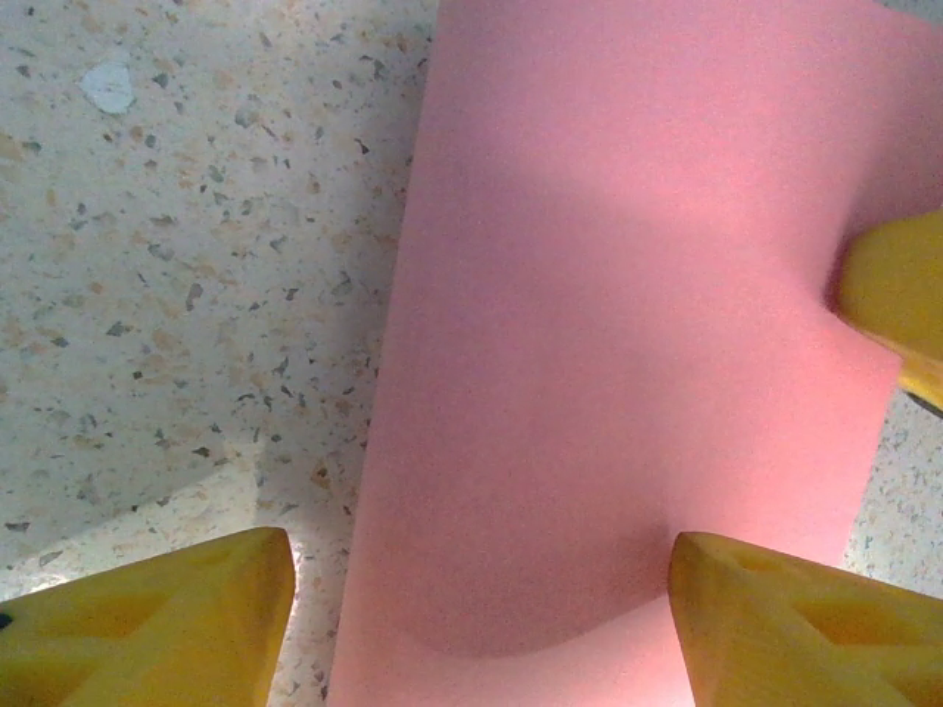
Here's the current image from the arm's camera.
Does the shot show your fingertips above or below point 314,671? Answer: above
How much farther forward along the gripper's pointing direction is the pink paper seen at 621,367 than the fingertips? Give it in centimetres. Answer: 0.8
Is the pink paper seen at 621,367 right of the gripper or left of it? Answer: right
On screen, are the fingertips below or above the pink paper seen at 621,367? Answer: below
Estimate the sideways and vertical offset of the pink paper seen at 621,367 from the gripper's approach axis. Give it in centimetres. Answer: right: 2.1; up: 3.2
